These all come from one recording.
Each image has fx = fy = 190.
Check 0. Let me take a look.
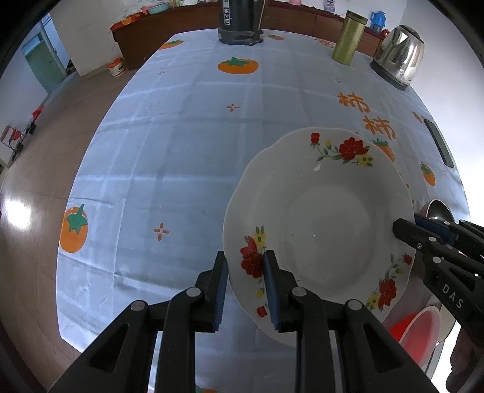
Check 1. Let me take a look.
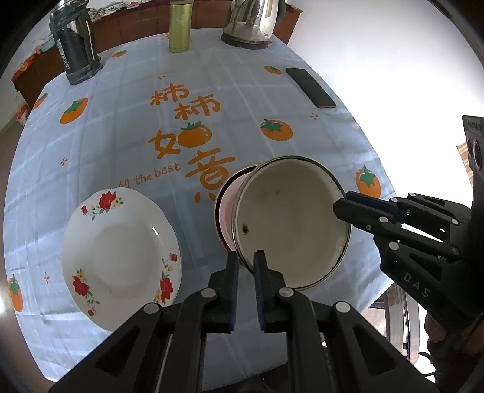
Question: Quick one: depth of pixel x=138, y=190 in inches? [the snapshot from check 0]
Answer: approx. 9.0 inches

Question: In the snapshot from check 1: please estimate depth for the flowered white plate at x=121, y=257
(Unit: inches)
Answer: approx. 7.8 inches

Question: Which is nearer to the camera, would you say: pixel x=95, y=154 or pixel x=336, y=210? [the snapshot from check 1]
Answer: pixel x=336, y=210

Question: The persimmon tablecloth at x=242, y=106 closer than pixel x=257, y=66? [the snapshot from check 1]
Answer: yes

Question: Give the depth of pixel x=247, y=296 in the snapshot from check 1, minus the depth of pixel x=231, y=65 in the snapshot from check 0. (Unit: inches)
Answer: -3.8 inches

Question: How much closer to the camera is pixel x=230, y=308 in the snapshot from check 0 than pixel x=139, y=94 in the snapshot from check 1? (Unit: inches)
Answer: 4.4 inches

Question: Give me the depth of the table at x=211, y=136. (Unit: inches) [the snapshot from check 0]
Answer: approx. 10.0 inches

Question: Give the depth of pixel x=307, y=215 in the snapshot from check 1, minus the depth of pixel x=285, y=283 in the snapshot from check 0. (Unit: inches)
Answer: 3.7 inches

